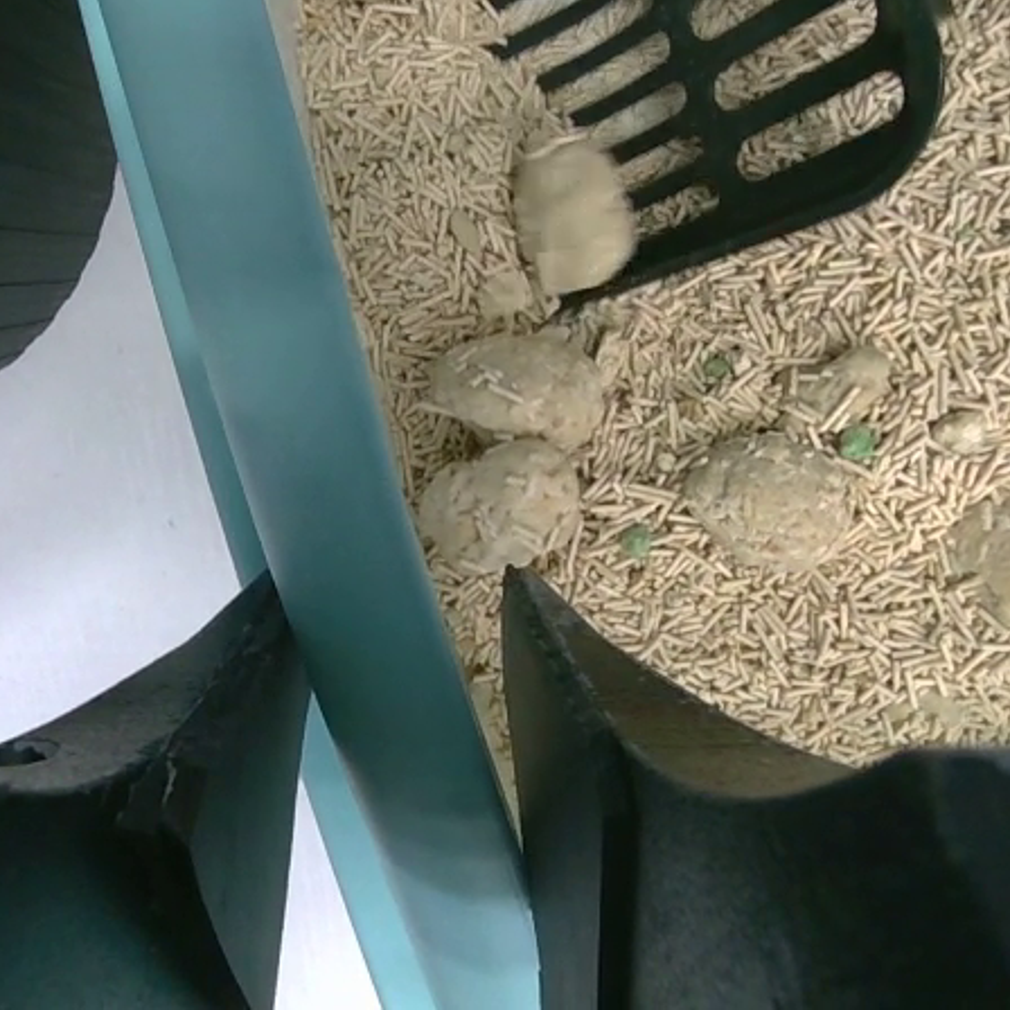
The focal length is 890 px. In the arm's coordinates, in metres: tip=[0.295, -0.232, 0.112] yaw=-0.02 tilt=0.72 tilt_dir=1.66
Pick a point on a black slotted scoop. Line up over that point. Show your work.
Black slotted scoop: pixel (754, 197)
Spot straight below the gripper: (407, 584)
Gap right in the image ~ 0.066 m
Gap up in the image ~ 0.069 m
Image right, in the arm's axes = (cos(yaw), sin(yaw)) = (cos(-0.02), sin(-0.02)) = (1.000, -0.020)
Image up, in the arm's axes = (-sin(yaw), cos(yaw)) = (0.020, 1.000)
Move = gap right * image right + gap up * image up = 0.066 * (1.000, -0.020) + 0.069 * (0.020, 1.000) = (0.067, 0.068) m
New position = tip + move = (0.295, -0.232) + (0.067, 0.068) = (0.362, -0.164) m
Length of the move = sqrt(0.067**2 + 0.068**2) = 0.095 m
Lined up to begin with (within 0.02 m)? 0.095 >= 0.02, so no
